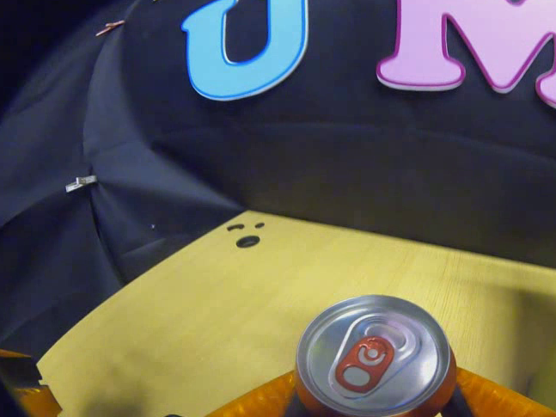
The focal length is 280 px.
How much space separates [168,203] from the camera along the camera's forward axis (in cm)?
78.0

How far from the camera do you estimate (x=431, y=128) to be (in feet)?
1.07

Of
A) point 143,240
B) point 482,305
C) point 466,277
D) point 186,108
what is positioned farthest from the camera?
point 143,240

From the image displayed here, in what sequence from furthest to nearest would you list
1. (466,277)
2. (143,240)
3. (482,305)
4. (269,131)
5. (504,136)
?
(143,240) → (269,131) → (466,277) → (482,305) → (504,136)

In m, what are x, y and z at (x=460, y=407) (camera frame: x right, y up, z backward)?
(0.061, -0.083, -0.060)

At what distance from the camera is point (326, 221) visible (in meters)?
0.60

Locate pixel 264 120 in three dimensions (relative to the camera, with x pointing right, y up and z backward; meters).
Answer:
(-0.037, 0.184, -0.497)

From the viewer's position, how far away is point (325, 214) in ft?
1.91

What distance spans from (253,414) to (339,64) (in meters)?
0.43

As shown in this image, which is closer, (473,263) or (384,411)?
(384,411)

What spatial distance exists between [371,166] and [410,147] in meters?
0.08

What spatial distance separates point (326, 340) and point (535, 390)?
272mm

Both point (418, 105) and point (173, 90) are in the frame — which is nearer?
point (418, 105)

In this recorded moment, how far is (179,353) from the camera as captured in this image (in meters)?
0.33

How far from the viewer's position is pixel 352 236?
56.1cm

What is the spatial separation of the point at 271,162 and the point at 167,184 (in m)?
0.36

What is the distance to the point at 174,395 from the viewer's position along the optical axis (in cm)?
25.7

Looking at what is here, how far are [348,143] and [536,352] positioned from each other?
0.45 metres

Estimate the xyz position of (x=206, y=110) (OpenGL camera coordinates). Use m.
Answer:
(-0.167, 0.235, -0.542)

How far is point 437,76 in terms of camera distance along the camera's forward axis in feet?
0.90

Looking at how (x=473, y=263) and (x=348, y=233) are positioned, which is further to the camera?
(x=348, y=233)

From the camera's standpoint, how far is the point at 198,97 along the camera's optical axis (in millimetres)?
524

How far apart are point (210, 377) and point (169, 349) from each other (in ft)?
0.30
